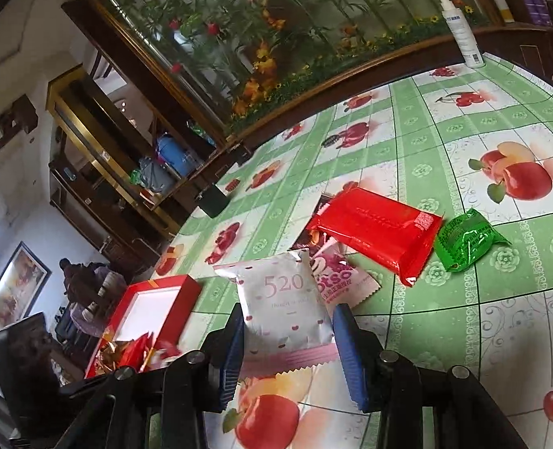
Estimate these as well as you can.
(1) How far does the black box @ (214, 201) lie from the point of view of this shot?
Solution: roughly 51.4 centimeters
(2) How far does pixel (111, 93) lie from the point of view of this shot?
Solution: roughly 322.8 centimeters
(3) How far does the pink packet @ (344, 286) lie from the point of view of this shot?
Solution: roughly 17.8 centimeters
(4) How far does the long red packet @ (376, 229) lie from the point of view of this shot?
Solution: roughly 18.0 centimeters
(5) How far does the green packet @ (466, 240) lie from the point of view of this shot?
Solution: roughly 12.5 centimeters
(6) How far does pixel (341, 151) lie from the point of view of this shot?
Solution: roughly 37.0 centimeters
